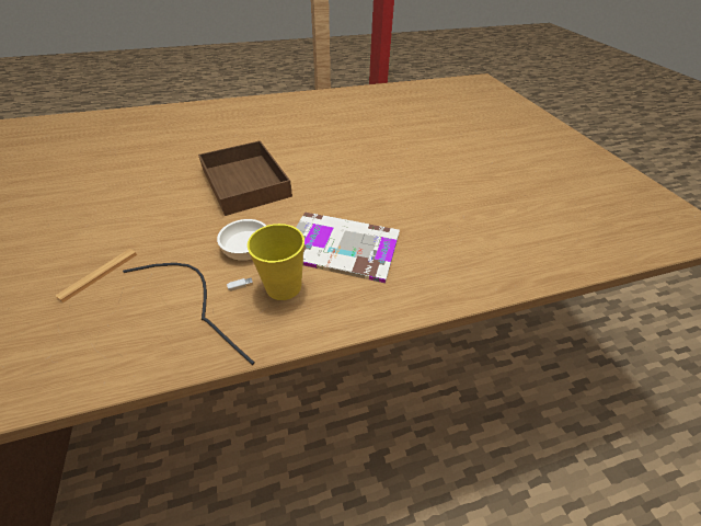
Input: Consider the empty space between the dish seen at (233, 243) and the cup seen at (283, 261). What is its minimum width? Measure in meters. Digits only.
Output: 0.05
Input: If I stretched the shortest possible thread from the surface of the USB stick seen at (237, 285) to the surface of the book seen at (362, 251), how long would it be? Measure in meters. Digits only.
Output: 0.07
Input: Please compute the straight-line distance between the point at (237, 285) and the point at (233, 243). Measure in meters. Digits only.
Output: 0.11
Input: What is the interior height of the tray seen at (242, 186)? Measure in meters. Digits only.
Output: 0.04
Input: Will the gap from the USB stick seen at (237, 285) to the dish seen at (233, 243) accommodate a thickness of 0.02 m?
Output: Yes.
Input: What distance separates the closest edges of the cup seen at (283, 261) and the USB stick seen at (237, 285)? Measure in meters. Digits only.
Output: 0.02
